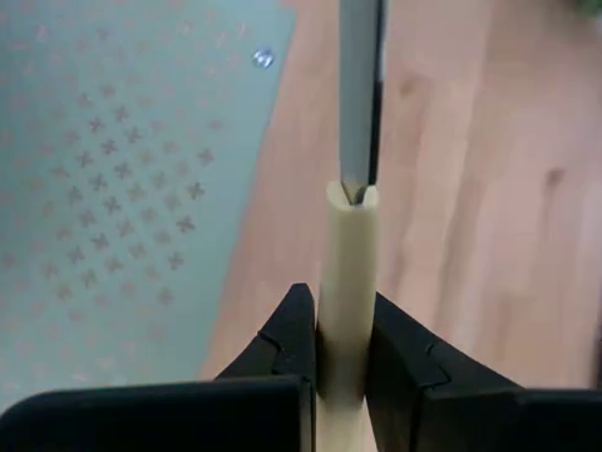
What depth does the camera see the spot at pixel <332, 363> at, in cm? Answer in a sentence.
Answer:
The z-distance from the camera to the spot at pixel <332, 363> is 8.0 cm.
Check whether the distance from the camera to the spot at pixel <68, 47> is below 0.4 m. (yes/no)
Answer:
yes
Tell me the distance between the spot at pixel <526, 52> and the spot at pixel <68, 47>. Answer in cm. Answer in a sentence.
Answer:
Measured in 3D, the distance from the spot at pixel <526, 52> to the spot at pixel <68, 47> is 41.6 cm.
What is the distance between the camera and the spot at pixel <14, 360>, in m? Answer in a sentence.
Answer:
Looking through the camera, the spot at pixel <14, 360> is about 0.158 m away.
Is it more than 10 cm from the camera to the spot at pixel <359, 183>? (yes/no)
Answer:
no
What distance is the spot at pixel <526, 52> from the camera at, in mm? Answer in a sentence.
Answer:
From the viewpoint of this photo, the spot at pixel <526, 52> is 410 mm away.
